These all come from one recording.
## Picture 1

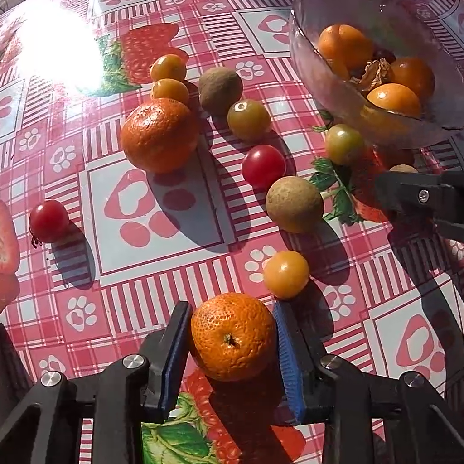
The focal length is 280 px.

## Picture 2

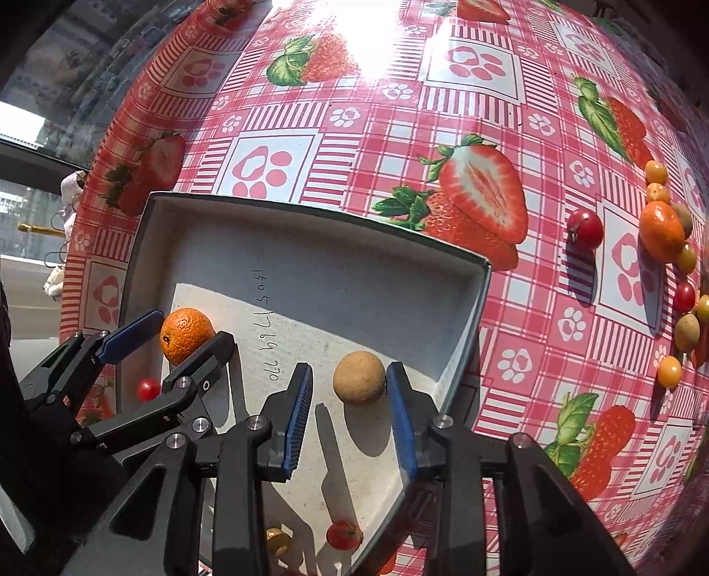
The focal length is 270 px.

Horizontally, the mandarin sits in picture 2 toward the left.
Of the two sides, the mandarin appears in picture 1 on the right.
